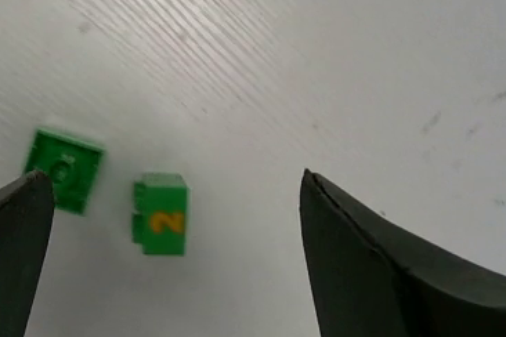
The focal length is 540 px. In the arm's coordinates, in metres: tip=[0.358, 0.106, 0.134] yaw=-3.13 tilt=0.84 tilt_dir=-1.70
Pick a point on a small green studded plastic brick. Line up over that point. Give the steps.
Small green studded plastic brick: at (69, 158)
Spot straight below the gripper: (147, 142)
Gap right in the image ~ -0.036 m
Gap up in the image ~ -0.005 m
Image right, in the arm's axes = (cos(yaw), sin(yaw)) = (cos(-3.13), sin(-3.13)) = (-1.000, -0.012)
Image up, in the arm's axes = (-sin(yaw), cos(yaw)) = (0.012, -1.000)
Move = gap right * image right + gap up * image up = -0.036 * (-1.000, -0.012) + (-0.005) * (0.012, -1.000) = (0.036, 0.005) m
Goal = tip + move = (0.358, 0.106) + (0.036, 0.005) = (0.394, 0.111) m
Length of the move = sqrt(0.036**2 + 0.005**2) = 0.036 m
Lined up before moving (within 0.02 m)? 0.036 >= 0.02, so no
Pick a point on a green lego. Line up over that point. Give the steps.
Green lego: at (159, 192)
Spot straight below the gripper: (147, 142)
Gap right in the image ~ 0.004 m
Gap up in the image ~ -0.019 m
Image right, in the arm's axes = (cos(yaw), sin(yaw)) = (cos(-3.13), sin(-3.13)) = (-1.000, -0.012)
Image up, in the arm's axes = (-sin(yaw), cos(yaw)) = (0.012, -1.000)
Move = gap right * image right + gap up * image up = 0.004 * (-1.000, -0.012) + (-0.019) * (0.012, -1.000) = (-0.004, 0.019) m
Goal = tip + move = (0.358, 0.106) + (-0.004, 0.019) = (0.354, 0.125) m
Length of the move = sqrt((-0.004)**2 + 0.019**2) = 0.019 m
Lined up before moving (within 0.02 m)? 0.019 < 0.02, so yes
